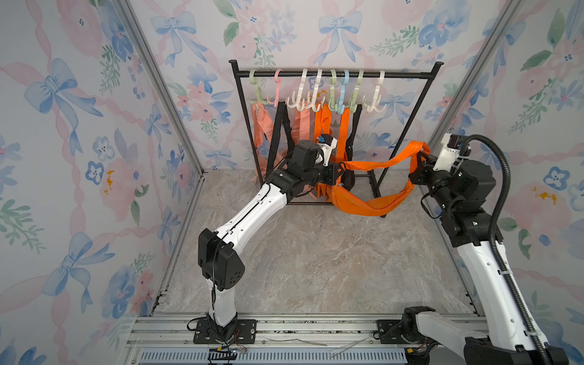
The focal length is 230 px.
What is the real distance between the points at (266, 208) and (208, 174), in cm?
82.9
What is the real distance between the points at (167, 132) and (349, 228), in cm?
89.6
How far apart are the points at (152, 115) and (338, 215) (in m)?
0.876
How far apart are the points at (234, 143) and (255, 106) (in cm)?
38.8
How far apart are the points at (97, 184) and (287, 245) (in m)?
0.655
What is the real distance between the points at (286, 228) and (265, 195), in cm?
50.4
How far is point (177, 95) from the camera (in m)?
0.943
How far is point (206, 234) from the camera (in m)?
0.486
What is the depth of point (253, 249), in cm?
95.2
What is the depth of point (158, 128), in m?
0.912
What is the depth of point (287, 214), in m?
1.065
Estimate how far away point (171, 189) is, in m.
1.009
